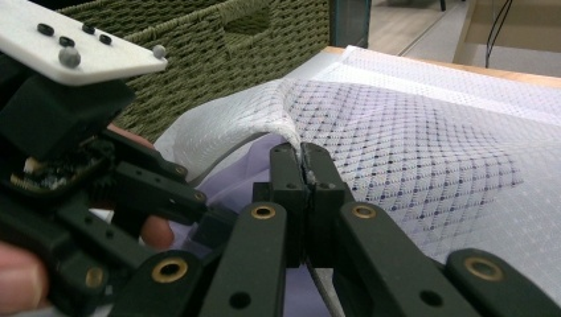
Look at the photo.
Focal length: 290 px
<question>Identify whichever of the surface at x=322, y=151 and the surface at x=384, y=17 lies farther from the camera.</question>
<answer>The farther one is the surface at x=384, y=17.</answer>
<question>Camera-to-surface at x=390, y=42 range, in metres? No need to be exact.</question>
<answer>Estimated at 2.12 meters.</answer>
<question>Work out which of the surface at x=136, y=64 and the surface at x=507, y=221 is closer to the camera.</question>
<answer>The nearer one is the surface at x=136, y=64.</answer>
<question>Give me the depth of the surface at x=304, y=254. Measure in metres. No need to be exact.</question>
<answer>About 0.09 meters.</answer>
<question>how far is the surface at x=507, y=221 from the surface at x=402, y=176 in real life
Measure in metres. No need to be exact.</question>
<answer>approx 0.08 meters</answer>
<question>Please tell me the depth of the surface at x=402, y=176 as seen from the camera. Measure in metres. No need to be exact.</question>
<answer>The depth is 0.16 meters.</answer>
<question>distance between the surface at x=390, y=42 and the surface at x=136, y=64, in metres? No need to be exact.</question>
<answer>Looks like 2.33 meters.</answer>
